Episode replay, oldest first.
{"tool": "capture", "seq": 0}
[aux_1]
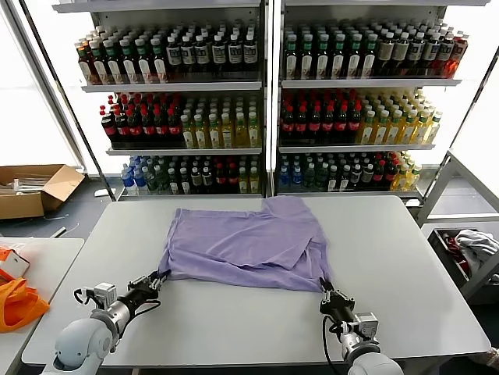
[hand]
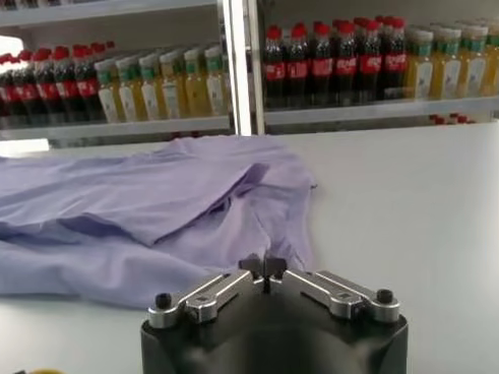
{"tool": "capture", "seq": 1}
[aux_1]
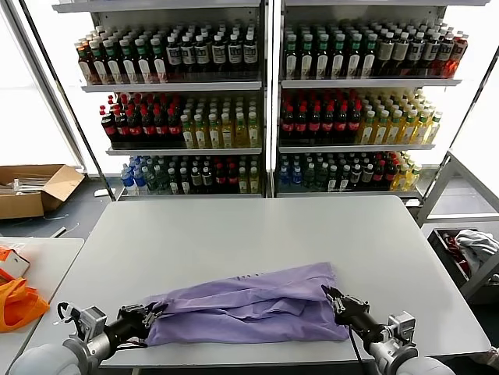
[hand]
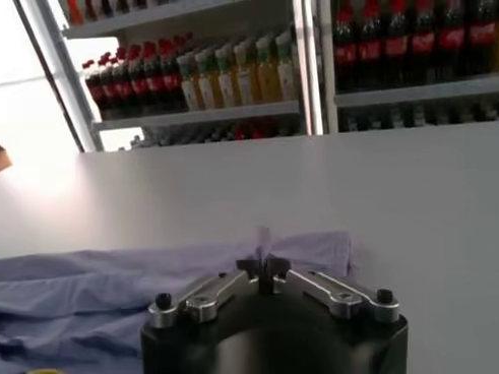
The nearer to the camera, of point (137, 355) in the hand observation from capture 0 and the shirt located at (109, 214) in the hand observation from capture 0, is point (137, 355) in the hand observation from capture 0.
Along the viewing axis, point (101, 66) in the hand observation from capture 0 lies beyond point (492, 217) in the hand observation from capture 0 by 79 cm.
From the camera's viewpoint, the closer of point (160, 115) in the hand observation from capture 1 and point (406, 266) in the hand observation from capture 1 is point (406, 266) in the hand observation from capture 1.
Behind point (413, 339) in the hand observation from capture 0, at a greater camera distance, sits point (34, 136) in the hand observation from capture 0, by 98 cm.
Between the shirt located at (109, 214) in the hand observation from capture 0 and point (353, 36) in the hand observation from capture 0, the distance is 90 cm.
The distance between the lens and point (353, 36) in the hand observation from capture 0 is 97 cm.
